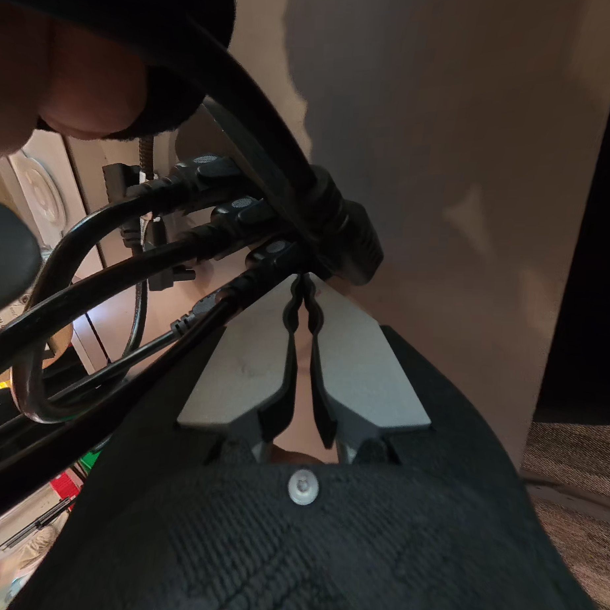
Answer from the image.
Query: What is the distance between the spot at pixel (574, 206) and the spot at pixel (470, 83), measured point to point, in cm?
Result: 6 centimetres.
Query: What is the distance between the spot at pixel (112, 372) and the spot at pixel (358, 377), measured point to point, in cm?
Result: 11 centimetres.
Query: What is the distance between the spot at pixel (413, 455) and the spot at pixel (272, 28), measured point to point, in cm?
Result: 19 centimetres.
